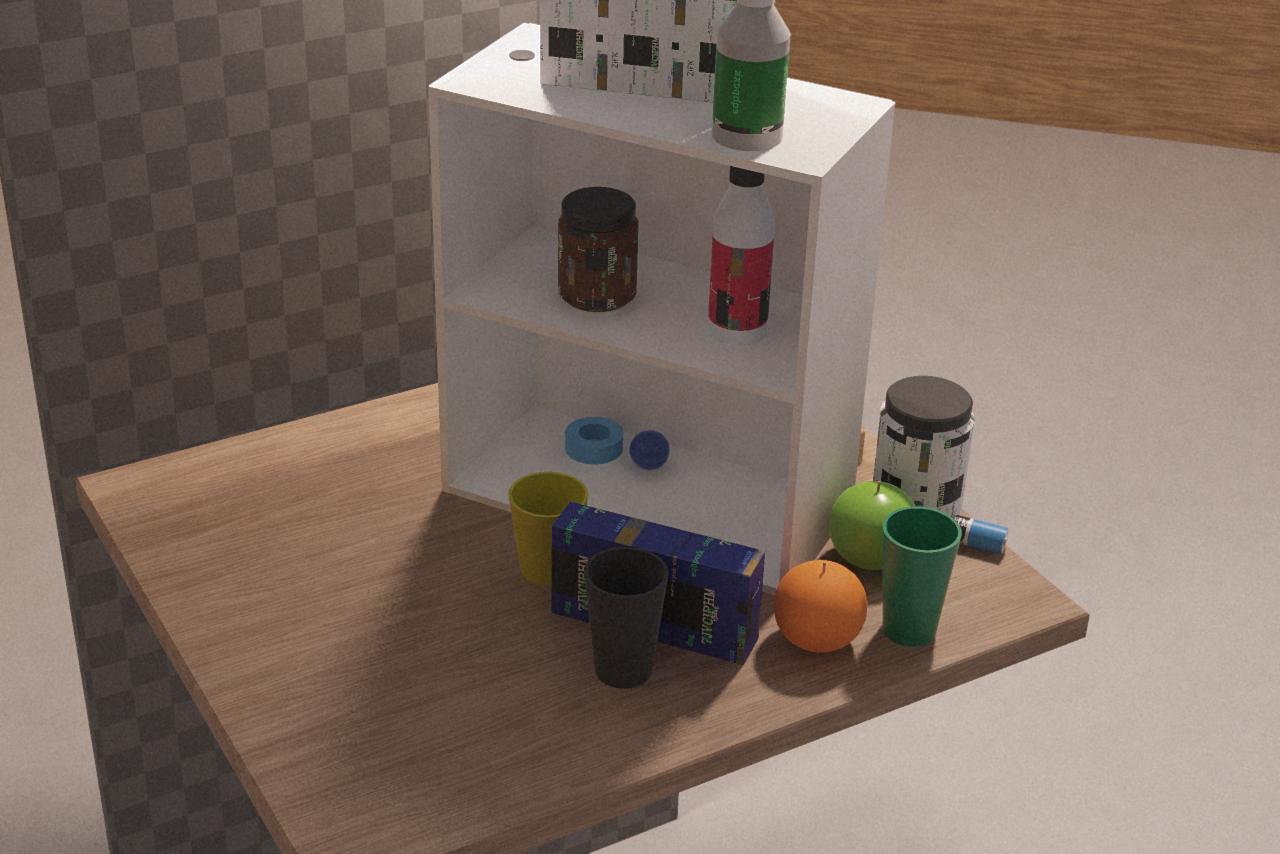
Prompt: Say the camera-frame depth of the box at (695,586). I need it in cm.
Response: 170

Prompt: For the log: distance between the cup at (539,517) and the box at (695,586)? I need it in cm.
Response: 16

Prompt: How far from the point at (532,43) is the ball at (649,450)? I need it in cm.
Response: 41

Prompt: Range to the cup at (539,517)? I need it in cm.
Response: 176

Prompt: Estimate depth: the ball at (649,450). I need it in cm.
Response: 194

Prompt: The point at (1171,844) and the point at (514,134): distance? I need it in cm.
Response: 149

